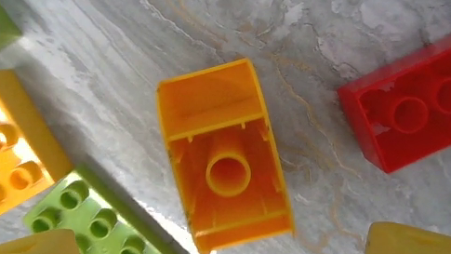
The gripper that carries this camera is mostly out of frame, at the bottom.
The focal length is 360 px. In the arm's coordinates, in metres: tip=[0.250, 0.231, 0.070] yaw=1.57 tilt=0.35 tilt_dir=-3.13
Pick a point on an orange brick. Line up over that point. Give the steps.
Orange brick: at (224, 159)
Where the gripper would land: (221, 215)
Error right in the image ≈ 0.001 m
Error up in the image ≈ 0.016 m
Image right, in the arm's axes = (cos(yaw), sin(yaw)) = (cos(1.57), sin(1.57)) = (0.001, 1.000)
Image up, in the arm's axes = (-sin(yaw), cos(yaw)) = (-1.000, 0.001)
Move = error right × image right + error up × image up = 0.001 × (0.001, 1.000) + 0.016 × (-1.000, 0.001) = (-0.016, 0.001) m
Goal = tip + move = (0.250, 0.231) + (-0.016, 0.001) = (0.234, 0.232) m
Length of the move = √((-0.016)² + 0.001²) = 0.016 m
Lined up to begin with (within 0.02 m)? 0.016 < 0.02, so yes
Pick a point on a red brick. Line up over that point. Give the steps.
Red brick: at (435, 104)
Where the gripper would land: (221, 215)
Error right in the image ≈ 0.074 m
Error up in the image ≈ 0.030 m
Image right, in the arm's axes = (cos(yaw), sin(yaw)) = (cos(1.57), sin(1.57)) = (0.001, 1.000)
Image up, in the arm's axes = (-sin(yaw), cos(yaw)) = (-1.000, 0.001)
Move = error right × image right + error up × image up = 0.074 × (0.001, 1.000) + 0.030 × (-1.000, 0.001) = (-0.030, 0.074) m
Goal = tip + move = (0.250, 0.231) + (-0.030, 0.074) = (0.220, 0.305) m
Length of the move = √((-0.030)² + 0.074²) = 0.080 m
Lined up to begin with (within 0.02 m)? 0.080 ≥ 0.02, so no
